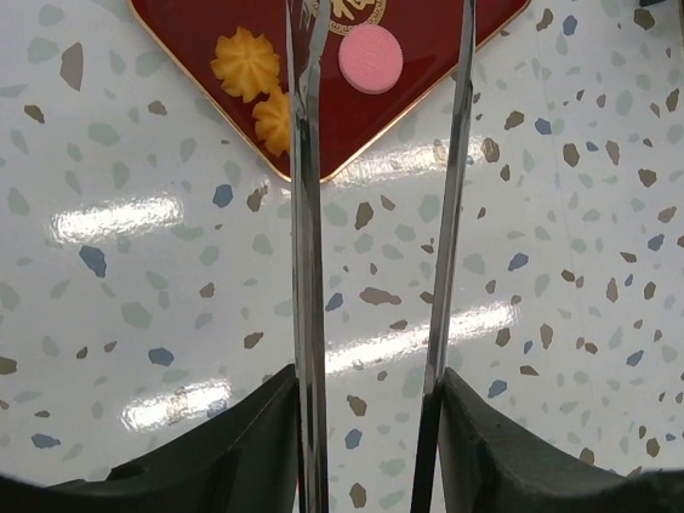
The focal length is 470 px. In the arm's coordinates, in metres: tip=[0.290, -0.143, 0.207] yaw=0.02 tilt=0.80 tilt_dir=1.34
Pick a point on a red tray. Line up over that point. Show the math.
Red tray: pixel (187, 27)
Going straight down, the gripper lands at: (313, 309)
Offset right in the image ≈ -0.077 m
Offset up in the image ≈ 0.181 m
Image right, in the arm's axes = (cos(yaw), sin(yaw)) = (cos(0.02), sin(0.02)) = (1.000, 0.020)
Image up, in the arm's axes = (-sin(yaw), cos(yaw)) = (-0.020, 1.000)
Move = offset right · image right + offset up · image up = -0.077 · (1.000, 0.020) + 0.181 · (-0.020, 1.000) = (-0.081, 0.179) m
Goal = tip + move = (0.290, -0.143) + (-0.081, 0.179) = (0.209, 0.036) m
Distance to move = √((-0.081)² + 0.179²) = 0.196 m
Lined up before moving (within 0.02 m)? 0.196 ≥ 0.02, so no
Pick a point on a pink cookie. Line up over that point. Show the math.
Pink cookie: pixel (370, 51)
Going straight down, the gripper lands at: (313, 309)
Offset right in the image ≈ 0.039 m
Offset up in the image ≈ 0.176 m
Image right, in the arm's axes = (cos(yaw), sin(yaw)) = (cos(0.02), sin(0.02)) = (1.000, 0.020)
Image up, in the arm's axes = (-sin(yaw), cos(yaw)) = (-0.020, 1.000)
Move = offset right · image right + offset up · image up = 0.039 · (1.000, 0.020) + 0.176 · (-0.020, 1.000) = (0.035, 0.177) m
Goal = tip + move = (0.290, -0.143) + (0.035, 0.177) = (0.325, 0.034) m
Distance to move = √(0.035² + 0.177²) = 0.180 m
Lined up before moving (within 0.02 m)? 0.180 ≥ 0.02, so no
